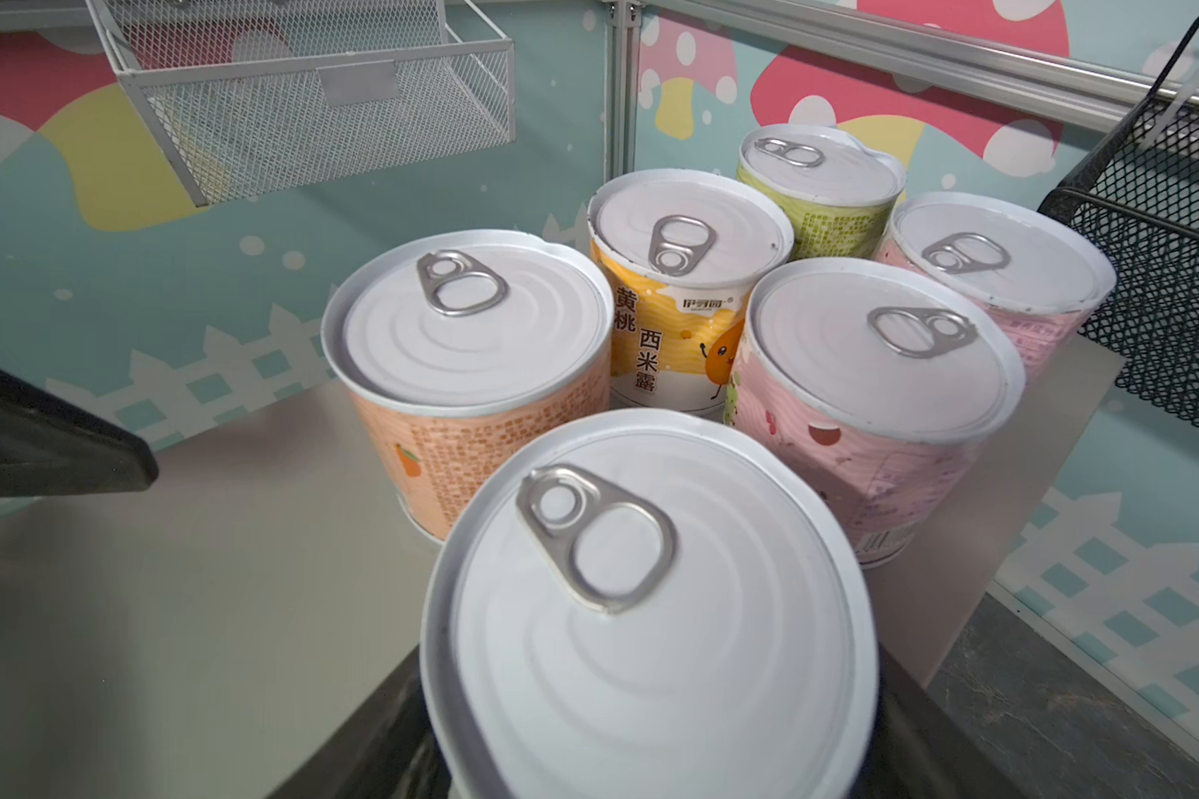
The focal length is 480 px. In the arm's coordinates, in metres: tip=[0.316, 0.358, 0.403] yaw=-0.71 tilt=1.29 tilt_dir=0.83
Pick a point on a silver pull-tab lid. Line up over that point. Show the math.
Silver pull-tab lid: at (558, 525)
Going straight down, the gripper lands at: (643, 657)
Gap right in the image ≈ -0.017 m
Gap up in the image ≈ 0.015 m
Image right, in the arm's axes = (cos(yaw), sin(yaw)) = (cos(-0.71), sin(-0.71)) = (0.758, -0.652)
Image up, in the arm's axes = (-sin(yaw), cos(yaw)) = (0.652, 0.758)
Move = gap right · image right + gap up · image up = -0.017 · (0.758, -0.652) + 0.015 · (0.652, 0.758) = (-0.003, 0.022) m
New position = tip + move = (0.316, 0.358) + (-0.003, 0.022) = (0.313, 0.380) m
Length of the move = √((-0.003)² + 0.022²) = 0.022 m
Lined up already (within 0.02 m)? 0.022 ≥ 0.02, so no
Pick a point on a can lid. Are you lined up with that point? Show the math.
Can lid: at (883, 348)
Going straight down, the gripper lands at: (643, 657)
Gap right in the image ≈ 0.066 m
Gap up in the image ≈ 0.070 m
Image right, in the arm's axes = (cos(yaw), sin(yaw)) = (cos(-0.71), sin(-0.71)) = (0.758, -0.652)
Image up, in the arm's axes = (-sin(yaw), cos(yaw)) = (0.652, 0.758)
Move = gap right · image right + gap up · image up = 0.066 · (0.758, -0.652) + 0.070 · (0.652, 0.758) = (0.096, 0.010) m
New position = tip + move = (0.316, 0.358) + (0.096, 0.010) = (0.412, 0.368) m
Length of the move = √(0.096² + 0.010²) = 0.097 m
Lined up (within 0.02 m)? 0.097 ≥ 0.02, so no
